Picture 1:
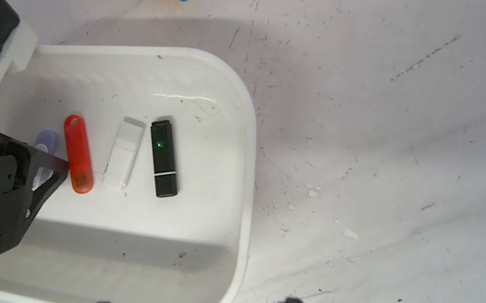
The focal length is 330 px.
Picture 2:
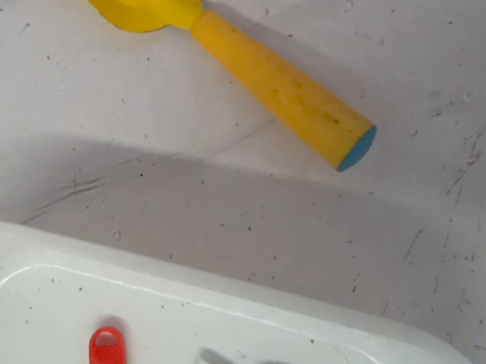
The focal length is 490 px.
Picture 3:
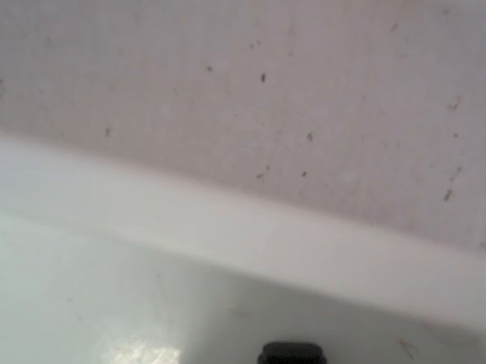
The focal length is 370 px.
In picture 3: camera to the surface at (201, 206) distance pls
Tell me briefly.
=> 3.8 inches.
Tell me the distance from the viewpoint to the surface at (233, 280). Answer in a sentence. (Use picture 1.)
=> The surface at (233, 280) sits about 7.6 inches away.
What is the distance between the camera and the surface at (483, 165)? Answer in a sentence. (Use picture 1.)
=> It's 9.9 inches away.
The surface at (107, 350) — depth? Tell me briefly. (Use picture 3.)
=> Approximately 4.0 inches.
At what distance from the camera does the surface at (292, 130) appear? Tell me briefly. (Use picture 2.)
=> Somewhere near 9.5 inches.
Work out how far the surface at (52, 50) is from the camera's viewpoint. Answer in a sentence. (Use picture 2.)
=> The depth is 10.3 inches.
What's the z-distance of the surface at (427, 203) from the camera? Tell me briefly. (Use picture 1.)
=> Roughly 9.9 inches from the viewpoint.
